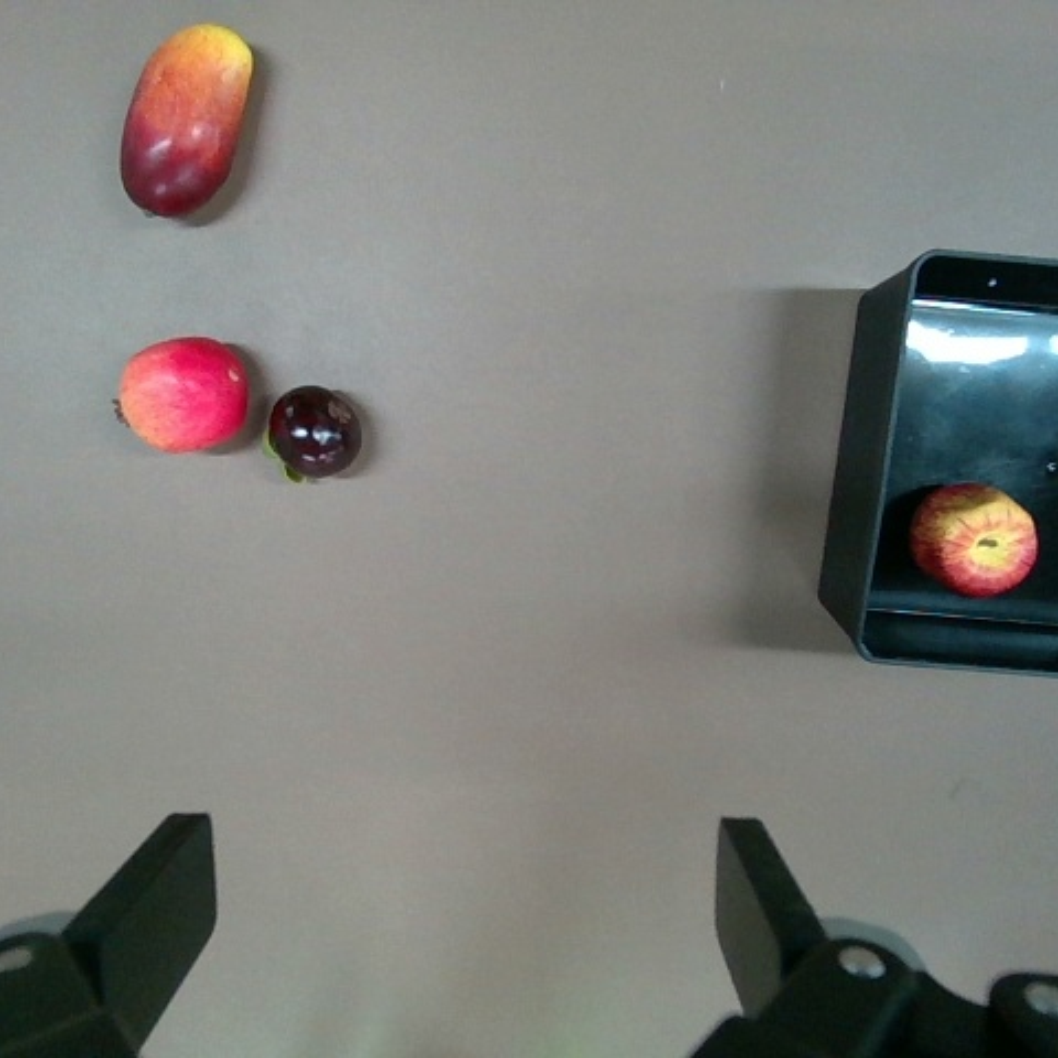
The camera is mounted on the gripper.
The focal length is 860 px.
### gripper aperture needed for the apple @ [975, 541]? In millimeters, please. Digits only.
77

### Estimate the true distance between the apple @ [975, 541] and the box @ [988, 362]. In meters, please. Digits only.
0.134

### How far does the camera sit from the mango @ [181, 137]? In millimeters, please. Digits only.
517

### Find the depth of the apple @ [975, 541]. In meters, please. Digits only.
0.536

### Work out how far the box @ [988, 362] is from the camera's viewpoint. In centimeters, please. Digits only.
58.1

